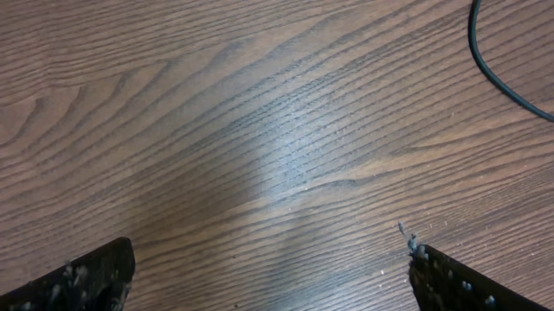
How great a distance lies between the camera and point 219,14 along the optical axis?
0.216m

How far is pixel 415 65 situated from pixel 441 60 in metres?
0.023

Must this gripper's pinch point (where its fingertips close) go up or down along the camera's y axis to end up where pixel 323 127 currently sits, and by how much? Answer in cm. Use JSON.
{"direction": "up", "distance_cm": 5.6}

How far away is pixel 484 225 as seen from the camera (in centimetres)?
22.6

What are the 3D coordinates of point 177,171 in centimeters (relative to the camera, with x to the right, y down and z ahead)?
(-7.4, 1.2, 20.7)

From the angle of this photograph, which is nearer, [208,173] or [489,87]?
[208,173]

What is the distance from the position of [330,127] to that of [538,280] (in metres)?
0.213

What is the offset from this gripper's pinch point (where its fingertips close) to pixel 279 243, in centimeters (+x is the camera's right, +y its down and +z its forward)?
(0.2, 3.2, 11.5)

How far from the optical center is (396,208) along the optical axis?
0.722 feet

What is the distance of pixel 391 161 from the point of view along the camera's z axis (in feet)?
0.727

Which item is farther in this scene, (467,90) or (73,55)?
(467,90)

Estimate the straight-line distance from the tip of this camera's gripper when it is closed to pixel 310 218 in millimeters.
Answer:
122

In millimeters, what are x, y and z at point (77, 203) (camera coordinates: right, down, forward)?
(-143, 34, 199)

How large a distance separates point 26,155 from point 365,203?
0.822ft

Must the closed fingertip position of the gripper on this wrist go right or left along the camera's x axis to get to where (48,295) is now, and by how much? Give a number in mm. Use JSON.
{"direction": "left", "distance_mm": 49}

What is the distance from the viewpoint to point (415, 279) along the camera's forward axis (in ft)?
0.304

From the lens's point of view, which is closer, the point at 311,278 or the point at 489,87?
the point at 311,278

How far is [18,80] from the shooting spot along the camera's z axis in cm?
20.0

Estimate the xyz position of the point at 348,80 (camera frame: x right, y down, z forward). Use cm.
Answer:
(5.6, -5.9, 22.2)

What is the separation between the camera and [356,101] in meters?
0.222

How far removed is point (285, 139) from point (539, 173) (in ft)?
0.709

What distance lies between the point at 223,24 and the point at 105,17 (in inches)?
3.45

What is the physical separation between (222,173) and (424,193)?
16.0 cm

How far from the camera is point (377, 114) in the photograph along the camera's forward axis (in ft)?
0.731

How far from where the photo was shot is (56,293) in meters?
0.062
